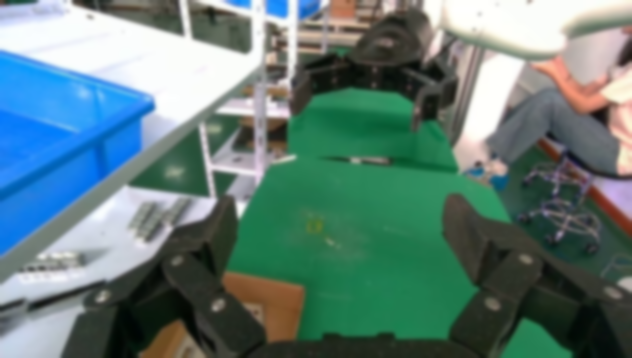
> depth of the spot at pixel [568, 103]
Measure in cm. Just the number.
160.0
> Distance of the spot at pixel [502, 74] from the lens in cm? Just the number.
163.4
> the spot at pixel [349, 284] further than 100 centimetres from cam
no
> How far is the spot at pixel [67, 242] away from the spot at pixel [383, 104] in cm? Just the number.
116.5
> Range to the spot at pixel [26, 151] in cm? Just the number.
33.3
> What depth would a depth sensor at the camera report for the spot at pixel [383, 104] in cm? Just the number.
136.9
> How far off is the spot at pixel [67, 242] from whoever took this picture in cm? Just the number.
76.8
